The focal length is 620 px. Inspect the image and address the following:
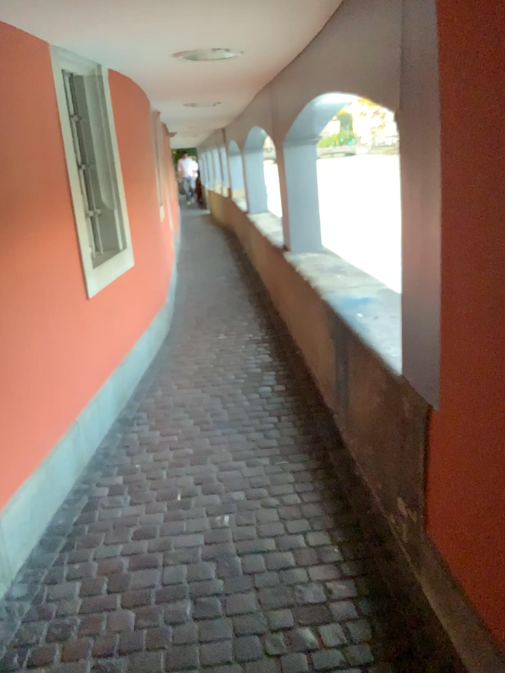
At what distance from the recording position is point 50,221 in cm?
282

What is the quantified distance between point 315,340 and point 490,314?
8.24 ft

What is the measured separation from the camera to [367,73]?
2.27 meters

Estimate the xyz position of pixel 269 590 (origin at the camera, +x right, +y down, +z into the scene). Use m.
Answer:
(0.06, 0.85, 2.09)

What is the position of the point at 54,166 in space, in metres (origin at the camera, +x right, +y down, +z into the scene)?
(-0.92, -0.79, 2.88)

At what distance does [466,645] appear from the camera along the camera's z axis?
1700 millimetres

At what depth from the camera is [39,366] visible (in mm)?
2597

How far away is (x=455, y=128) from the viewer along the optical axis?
1.47 metres

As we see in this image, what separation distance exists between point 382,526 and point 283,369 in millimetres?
1889

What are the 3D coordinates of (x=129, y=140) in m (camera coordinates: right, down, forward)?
(-0.86, -1.37, 4.33)

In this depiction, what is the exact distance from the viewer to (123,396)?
3.78 meters

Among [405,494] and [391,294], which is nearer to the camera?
[405,494]

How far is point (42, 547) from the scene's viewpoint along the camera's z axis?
2446 mm

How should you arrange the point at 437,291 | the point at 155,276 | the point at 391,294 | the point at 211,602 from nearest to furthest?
the point at 437,291 < the point at 211,602 < the point at 391,294 < the point at 155,276

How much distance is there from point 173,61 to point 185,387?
77.4 inches

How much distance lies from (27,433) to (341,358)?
1.41m

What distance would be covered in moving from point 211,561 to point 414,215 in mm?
1393

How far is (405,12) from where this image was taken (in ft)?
5.58

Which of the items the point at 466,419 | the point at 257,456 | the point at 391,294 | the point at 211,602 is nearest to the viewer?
the point at 466,419

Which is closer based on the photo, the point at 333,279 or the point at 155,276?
the point at 333,279

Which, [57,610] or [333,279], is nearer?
[57,610]

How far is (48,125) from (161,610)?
2.12 metres

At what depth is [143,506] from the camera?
2.66 m
